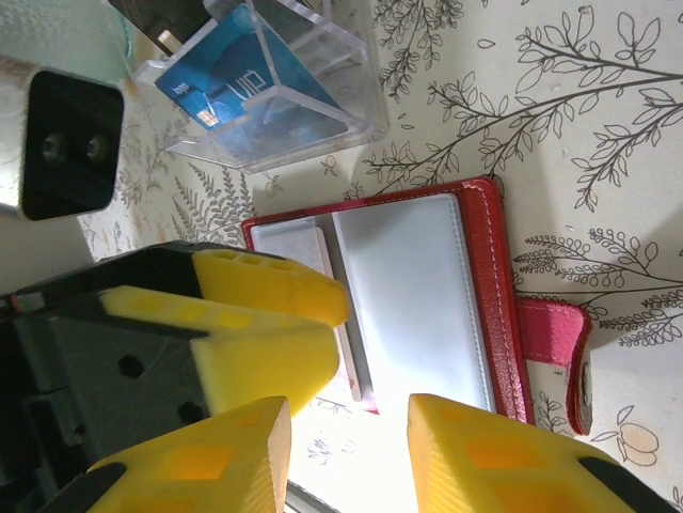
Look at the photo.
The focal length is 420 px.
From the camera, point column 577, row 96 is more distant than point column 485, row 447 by 1.6 inches.
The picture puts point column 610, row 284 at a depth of 4.6 inches.
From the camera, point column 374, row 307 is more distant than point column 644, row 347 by 2.4 inches.
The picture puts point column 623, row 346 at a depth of 4.6 inches.
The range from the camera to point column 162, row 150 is 12.4 inches.
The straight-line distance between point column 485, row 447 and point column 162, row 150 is 12.4 inches.
